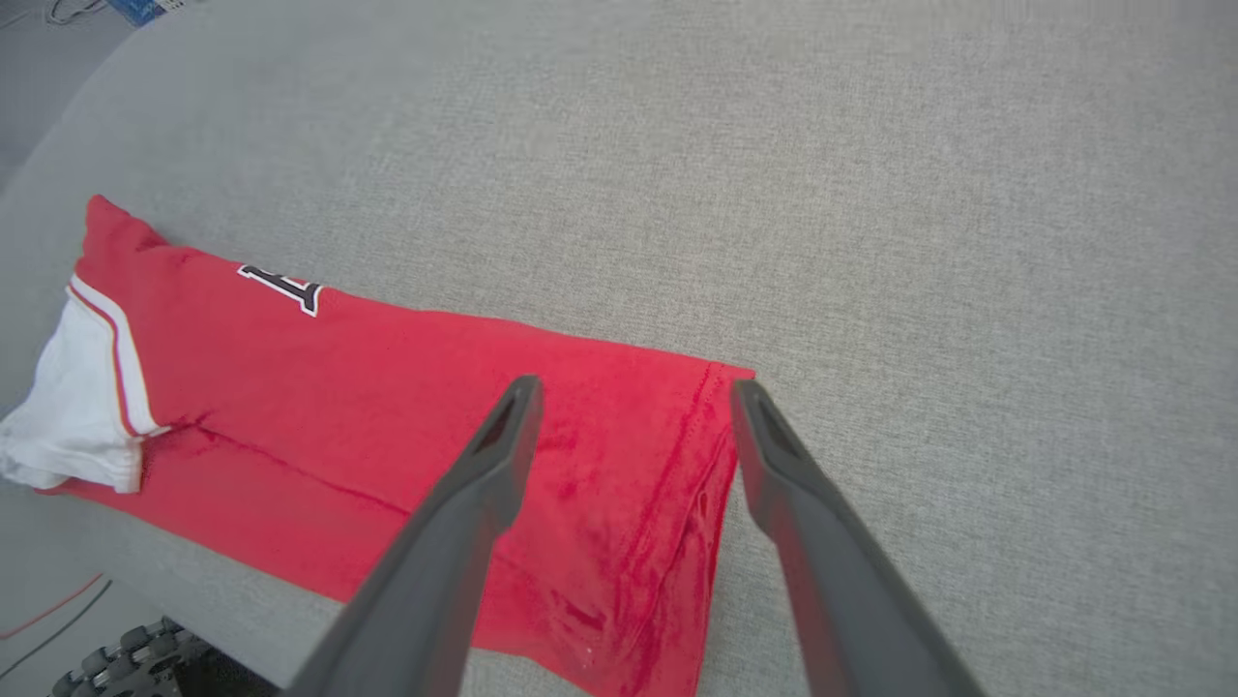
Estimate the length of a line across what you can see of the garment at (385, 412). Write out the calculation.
Real span ≈ 13.1 cm
Endpoints: (336, 598), (413, 311)
Span in the image = √((413 - 336)² + (598 - 311)²) = 297 px
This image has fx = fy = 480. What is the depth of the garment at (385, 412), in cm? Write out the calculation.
Depth = focal length · real span / span in the image = 480 · 13.1 / 297 = 21.2 cm
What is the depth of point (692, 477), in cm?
18.5
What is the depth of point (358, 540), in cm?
20.7
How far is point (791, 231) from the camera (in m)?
0.21
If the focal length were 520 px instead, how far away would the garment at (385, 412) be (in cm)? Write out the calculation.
Depth = focal length · real span / span in the image = 520 · 13.1 / 297 = 22.9 cm
